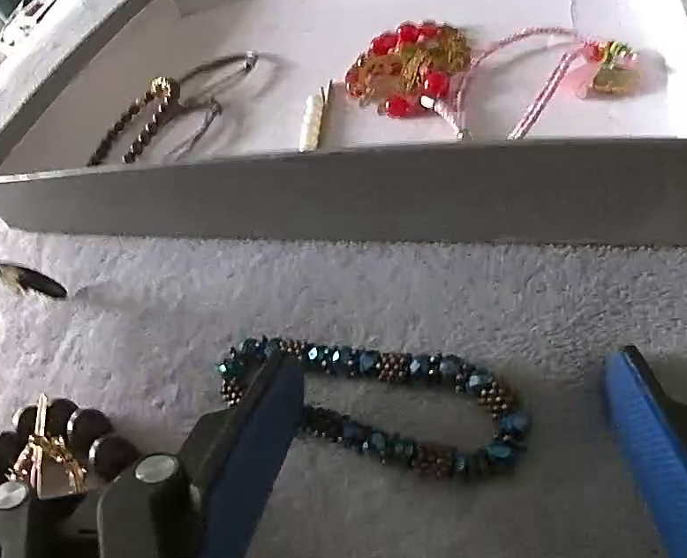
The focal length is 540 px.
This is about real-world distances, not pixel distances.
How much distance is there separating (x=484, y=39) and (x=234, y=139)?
106mm

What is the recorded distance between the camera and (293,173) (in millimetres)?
133

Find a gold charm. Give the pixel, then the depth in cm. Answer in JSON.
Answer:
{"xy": [51, 446], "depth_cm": 14.2}

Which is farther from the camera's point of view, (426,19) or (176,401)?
(426,19)

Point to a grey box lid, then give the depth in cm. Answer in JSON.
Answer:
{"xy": [369, 203], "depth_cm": 13.6}

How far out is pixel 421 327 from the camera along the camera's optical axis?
0.132 meters

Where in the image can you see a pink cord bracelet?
(546, 71)

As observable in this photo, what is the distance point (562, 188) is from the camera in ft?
0.365

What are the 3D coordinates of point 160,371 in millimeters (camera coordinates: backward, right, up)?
(-154, -55, -28)

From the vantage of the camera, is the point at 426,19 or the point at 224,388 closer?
the point at 224,388

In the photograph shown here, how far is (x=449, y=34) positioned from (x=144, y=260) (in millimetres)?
143

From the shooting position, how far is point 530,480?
0.334 ft

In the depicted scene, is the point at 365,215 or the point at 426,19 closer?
the point at 365,215

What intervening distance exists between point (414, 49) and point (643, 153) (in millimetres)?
117

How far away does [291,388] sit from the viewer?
0.374 ft

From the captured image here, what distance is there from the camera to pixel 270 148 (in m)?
0.194

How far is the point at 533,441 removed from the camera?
4.17 inches

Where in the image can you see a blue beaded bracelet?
(387, 406)

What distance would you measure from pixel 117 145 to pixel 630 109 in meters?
0.221

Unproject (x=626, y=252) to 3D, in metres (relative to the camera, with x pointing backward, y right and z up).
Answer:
(-0.122, 0.070, 0.006)

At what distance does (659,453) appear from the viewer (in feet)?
0.252
